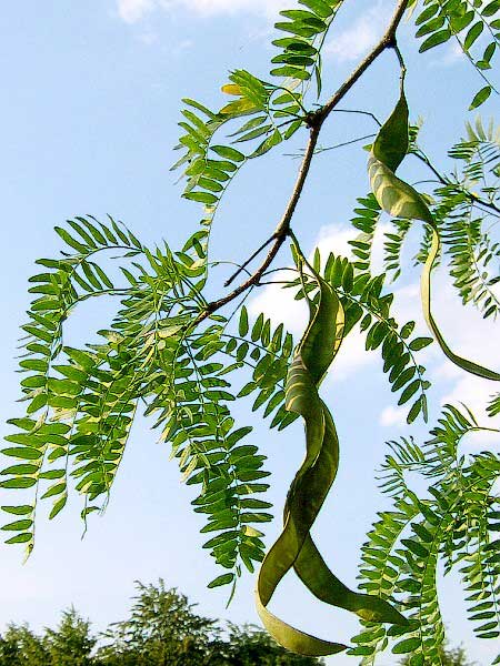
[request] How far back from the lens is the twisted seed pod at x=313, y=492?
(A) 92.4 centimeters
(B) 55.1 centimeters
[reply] (A) 92.4 centimeters
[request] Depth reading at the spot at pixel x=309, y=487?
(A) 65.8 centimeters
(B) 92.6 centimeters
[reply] (B) 92.6 centimeters
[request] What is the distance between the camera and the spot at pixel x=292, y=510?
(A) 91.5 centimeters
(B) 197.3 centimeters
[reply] (A) 91.5 centimeters
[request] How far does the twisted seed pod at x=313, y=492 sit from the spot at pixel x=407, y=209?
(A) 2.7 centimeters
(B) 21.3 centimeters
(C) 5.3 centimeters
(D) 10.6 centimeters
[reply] (B) 21.3 centimeters
